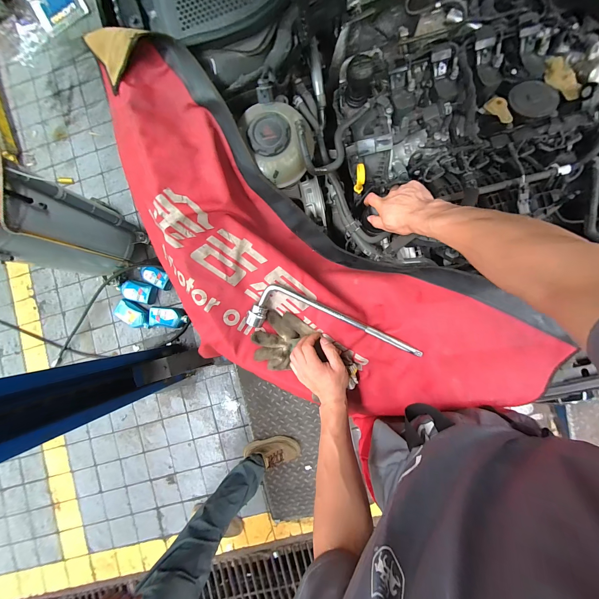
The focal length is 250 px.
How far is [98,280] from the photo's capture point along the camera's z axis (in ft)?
4.942

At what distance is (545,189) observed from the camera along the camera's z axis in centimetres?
53.9

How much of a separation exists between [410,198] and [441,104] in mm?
210

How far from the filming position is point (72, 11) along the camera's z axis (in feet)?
3.870

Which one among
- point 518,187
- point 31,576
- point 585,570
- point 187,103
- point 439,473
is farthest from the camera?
point 31,576

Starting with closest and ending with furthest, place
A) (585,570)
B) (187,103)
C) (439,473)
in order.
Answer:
(585,570) < (439,473) < (187,103)

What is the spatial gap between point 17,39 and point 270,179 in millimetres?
1660

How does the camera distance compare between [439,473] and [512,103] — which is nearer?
[439,473]

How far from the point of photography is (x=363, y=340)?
1.805ft

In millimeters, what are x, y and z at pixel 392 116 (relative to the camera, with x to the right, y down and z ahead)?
(190, -375, 522)

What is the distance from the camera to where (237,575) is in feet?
4.108

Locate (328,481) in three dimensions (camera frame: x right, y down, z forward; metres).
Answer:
(0.047, 0.298, 0.417)

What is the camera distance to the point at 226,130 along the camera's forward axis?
48.2 centimetres

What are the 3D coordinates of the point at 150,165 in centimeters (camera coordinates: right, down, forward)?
(-26.9, -24.2, 45.9)

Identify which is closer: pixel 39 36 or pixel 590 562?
pixel 590 562

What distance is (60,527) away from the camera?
1195 millimetres

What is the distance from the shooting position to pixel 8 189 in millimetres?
703

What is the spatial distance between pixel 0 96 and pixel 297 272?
174.9 centimetres

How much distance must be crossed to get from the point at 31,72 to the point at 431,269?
1.968m

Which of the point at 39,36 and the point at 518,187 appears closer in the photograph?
the point at 518,187

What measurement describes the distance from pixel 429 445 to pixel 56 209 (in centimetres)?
127.7

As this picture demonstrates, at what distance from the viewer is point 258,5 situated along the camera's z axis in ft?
1.429

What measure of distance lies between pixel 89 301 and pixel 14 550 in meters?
1.173
